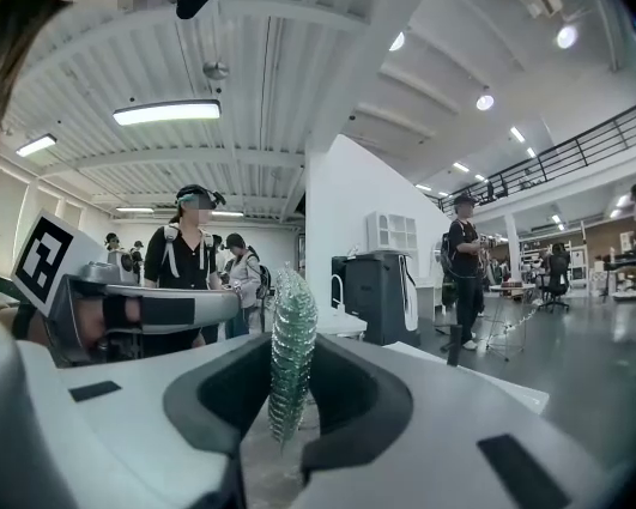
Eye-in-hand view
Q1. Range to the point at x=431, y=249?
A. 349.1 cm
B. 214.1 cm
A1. A

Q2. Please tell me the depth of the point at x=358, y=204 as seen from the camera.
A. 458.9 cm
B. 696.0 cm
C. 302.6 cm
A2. C

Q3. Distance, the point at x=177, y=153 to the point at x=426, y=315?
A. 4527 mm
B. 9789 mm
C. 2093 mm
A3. A

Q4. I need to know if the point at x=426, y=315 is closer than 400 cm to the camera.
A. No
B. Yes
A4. B

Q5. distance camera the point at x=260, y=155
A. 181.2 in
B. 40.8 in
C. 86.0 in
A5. C

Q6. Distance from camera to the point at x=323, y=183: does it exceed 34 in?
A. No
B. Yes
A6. B

